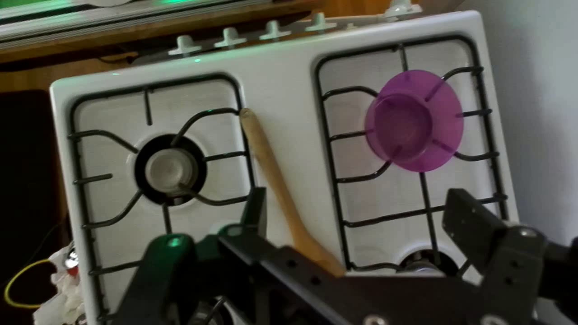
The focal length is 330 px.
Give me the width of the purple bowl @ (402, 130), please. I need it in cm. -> around 11.9 cm
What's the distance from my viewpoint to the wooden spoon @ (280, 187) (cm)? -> around 43.6 cm
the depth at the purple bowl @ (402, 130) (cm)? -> around 44.5 cm
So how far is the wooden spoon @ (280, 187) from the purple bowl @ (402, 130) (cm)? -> around 18.1 cm
